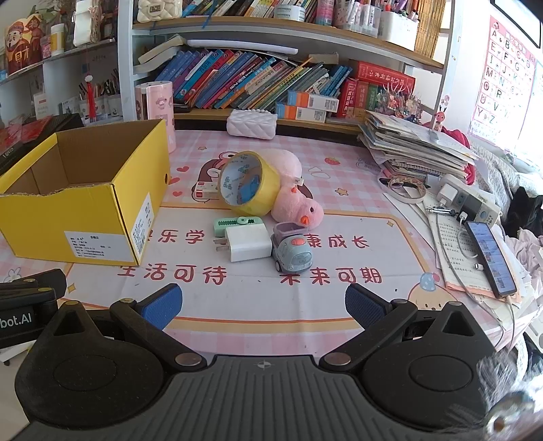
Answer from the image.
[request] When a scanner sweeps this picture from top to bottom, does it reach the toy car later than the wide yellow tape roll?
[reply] yes
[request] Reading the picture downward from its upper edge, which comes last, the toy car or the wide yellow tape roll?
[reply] the toy car
